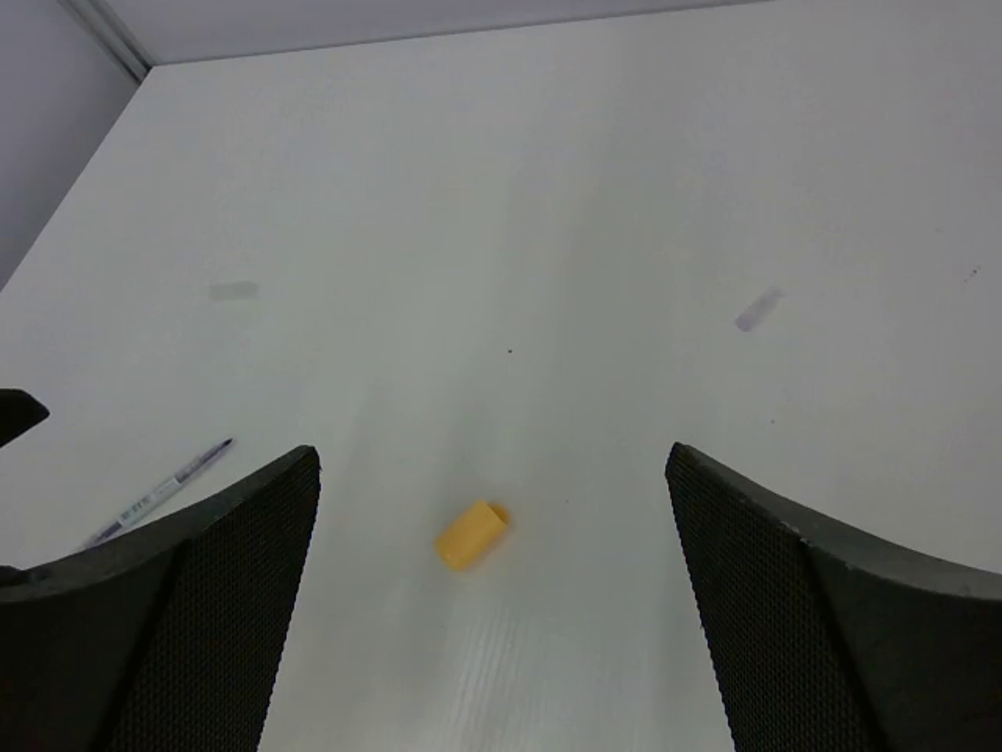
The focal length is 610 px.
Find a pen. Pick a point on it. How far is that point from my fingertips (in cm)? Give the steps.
Where the fingertips would meet: pixel (490, 463), depth ≈ 14.9 cm
Pen: pixel (204, 461), depth ≈ 43.4 cm
Forward = object depth - fingertip depth = 43.4 - 14.9 = 28.5 cm
Right of the fingertips ≈ -20.8 cm
Down from the fingertips ≈ 3.9 cm
Total distance = √(forward² + right² + down²) = √(28.5² + (-20.8)² + 3.9²) = 35.5 cm
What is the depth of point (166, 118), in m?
0.674
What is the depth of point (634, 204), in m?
0.444
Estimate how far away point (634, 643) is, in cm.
31.2
